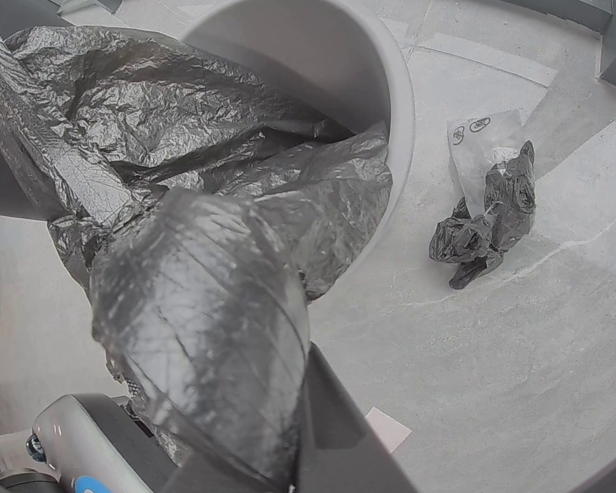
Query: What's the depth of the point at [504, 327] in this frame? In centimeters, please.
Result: Somewhere near 29.1 centimeters.
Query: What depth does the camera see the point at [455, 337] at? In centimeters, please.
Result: 31.3 centimeters or so.
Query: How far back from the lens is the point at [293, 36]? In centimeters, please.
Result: The depth is 17.1 centimeters.
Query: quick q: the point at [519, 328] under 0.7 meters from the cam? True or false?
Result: True
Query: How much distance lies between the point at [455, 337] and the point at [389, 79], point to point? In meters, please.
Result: Straight line: 0.305 meters.
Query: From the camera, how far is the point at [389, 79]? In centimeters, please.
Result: 11.5 centimeters.
